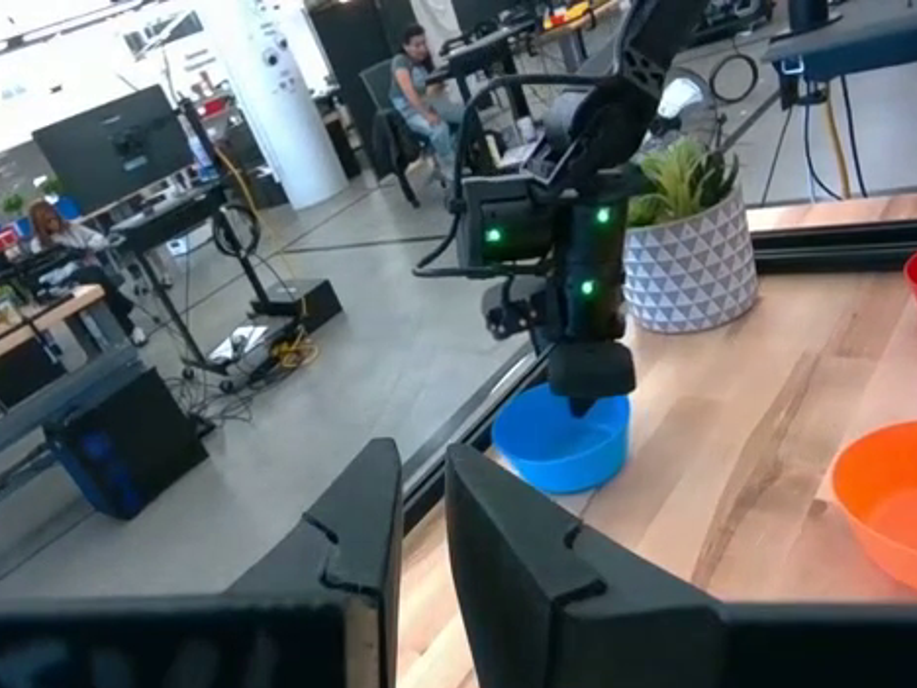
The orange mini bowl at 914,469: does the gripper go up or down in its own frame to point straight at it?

Down

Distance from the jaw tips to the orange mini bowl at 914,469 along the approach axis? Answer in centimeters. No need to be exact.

Approximately 26cm

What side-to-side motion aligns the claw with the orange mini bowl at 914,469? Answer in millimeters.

335mm to the right

